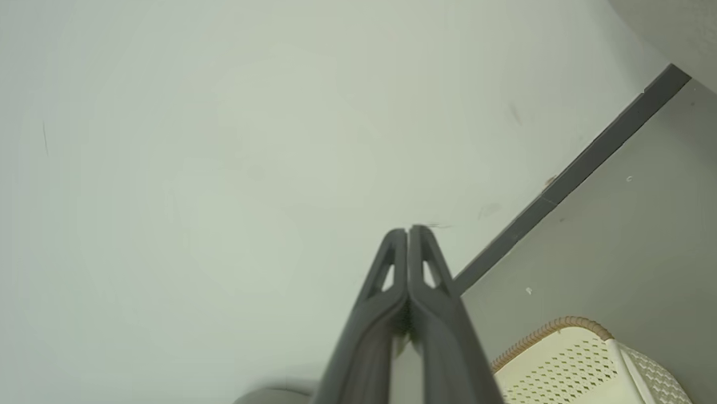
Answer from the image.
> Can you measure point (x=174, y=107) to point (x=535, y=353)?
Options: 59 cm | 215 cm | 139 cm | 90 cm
59 cm
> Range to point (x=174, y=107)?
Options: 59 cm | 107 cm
59 cm
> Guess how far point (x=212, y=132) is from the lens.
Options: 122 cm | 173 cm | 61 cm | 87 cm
61 cm
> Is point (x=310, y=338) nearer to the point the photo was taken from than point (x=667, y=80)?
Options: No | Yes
No
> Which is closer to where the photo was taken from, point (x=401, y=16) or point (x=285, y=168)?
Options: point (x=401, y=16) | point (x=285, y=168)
point (x=401, y=16)
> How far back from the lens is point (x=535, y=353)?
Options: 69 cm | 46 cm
46 cm
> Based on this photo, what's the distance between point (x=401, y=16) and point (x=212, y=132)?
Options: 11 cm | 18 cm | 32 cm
32 cm
